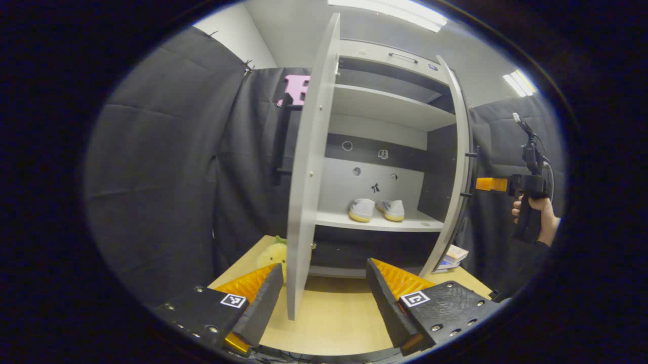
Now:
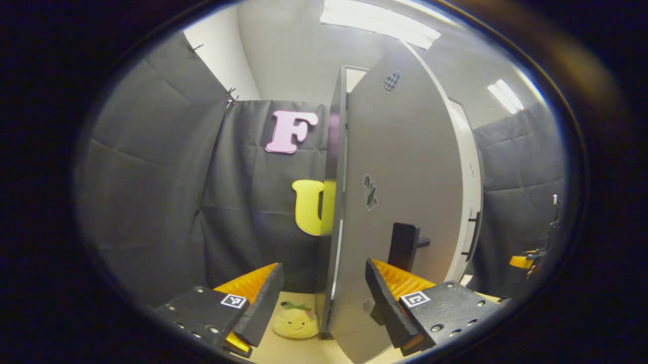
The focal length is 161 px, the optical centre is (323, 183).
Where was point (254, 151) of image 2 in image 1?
[267, 106]
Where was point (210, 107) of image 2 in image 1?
[230, 75]
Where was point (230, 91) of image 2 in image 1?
[246, 62]
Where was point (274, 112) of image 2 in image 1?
[286, 76]
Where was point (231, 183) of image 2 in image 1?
[245, 132]
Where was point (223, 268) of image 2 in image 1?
[230, 209]
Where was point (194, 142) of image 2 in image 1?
[214, 101]
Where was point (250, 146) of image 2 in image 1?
[264, 102]
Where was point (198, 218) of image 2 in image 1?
[213, 162]
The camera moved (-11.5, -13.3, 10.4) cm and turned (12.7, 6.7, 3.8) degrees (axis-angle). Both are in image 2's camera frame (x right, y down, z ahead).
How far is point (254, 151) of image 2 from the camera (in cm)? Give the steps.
In image 1: (267, 106)
Lens distortion: too large to triangulate
Depth by eye: about 89.0 cm
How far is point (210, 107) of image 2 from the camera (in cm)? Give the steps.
In image 1: (230, 75)
Lens distortion: too large to triangulate
Depth by eye: about 72.6 cm
